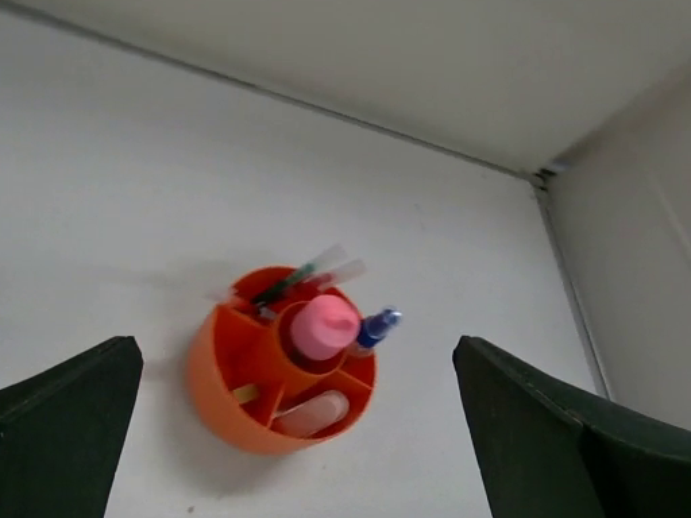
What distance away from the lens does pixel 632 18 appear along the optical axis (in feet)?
2.264

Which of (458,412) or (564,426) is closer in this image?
(564,426)

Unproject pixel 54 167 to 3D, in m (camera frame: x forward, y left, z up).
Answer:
(0.486, 0.274, 0.086)

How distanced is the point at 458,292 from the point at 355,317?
13.20 inches

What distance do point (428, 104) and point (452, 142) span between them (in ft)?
0.334

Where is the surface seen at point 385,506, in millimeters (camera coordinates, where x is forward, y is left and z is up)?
(492, -38, -236)

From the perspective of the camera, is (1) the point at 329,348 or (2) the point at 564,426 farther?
(1) the point at 329,348

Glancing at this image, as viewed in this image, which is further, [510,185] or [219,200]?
[510,185]

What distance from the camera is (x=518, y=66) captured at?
73.7 centimetres

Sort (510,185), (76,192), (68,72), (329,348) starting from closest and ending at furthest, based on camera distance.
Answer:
(329,348) → (76,192) → (68,72) → (510,185)

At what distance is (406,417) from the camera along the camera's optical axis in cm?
55.4

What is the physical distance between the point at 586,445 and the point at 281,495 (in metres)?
0.419

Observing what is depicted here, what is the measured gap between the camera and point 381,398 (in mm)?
549

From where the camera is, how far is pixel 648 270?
2.619 ft

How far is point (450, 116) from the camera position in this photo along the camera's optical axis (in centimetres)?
80.4

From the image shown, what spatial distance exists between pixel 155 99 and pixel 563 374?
2.032ft

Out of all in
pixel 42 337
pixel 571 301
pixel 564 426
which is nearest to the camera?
pixel 564 426

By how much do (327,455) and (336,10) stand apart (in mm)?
492

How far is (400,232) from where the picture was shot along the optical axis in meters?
0.686

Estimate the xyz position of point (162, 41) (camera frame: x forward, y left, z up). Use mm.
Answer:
(629, 218, 259)

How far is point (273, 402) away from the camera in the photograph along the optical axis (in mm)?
392

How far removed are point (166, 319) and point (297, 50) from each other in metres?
0.384

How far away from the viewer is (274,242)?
0.577 m
